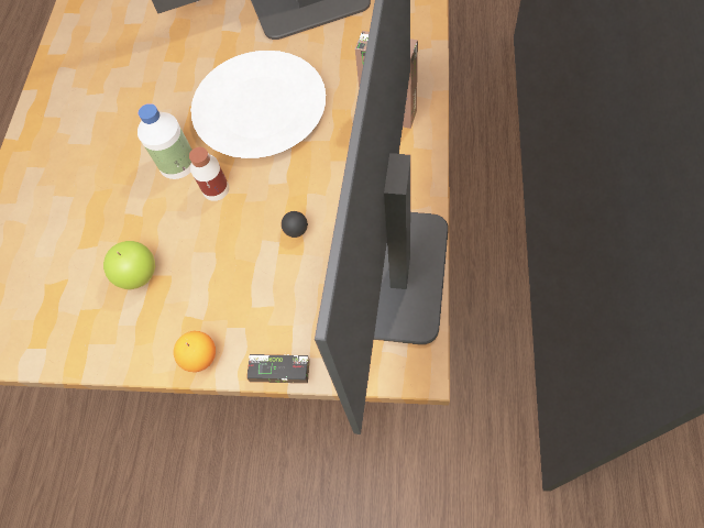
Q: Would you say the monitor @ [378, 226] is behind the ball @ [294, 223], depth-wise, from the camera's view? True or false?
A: false
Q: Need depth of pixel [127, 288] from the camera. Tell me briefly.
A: Roughly 95.8 centimetres.
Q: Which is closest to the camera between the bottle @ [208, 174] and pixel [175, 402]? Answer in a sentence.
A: It's the bottle @ [208, 174].
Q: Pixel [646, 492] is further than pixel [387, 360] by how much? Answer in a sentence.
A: I'd say 75.2 centimetres.
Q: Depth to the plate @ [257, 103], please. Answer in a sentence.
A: It's about 113.1 centimetres away.
